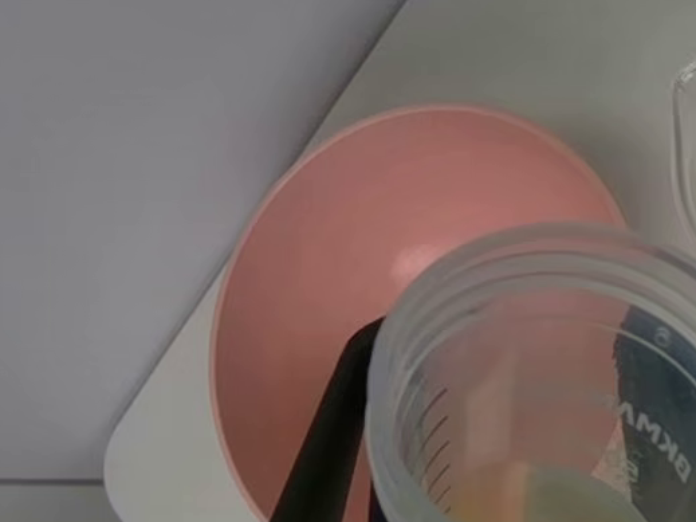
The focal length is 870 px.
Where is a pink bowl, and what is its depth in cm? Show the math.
Pixel: (435, 173)
Endpoints: (213, 396), (539, 127)
Apparent size = √((539 − 213)² + (396 − 127)²) = 423 px
Real size ≈ 13.9 cm
Distance from the camera = focal length × real size / apparent size = 870 × 13.9 / 423 = 28.6 cm
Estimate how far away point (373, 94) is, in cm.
36.9
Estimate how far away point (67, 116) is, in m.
0.292
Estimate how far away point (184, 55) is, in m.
0.309
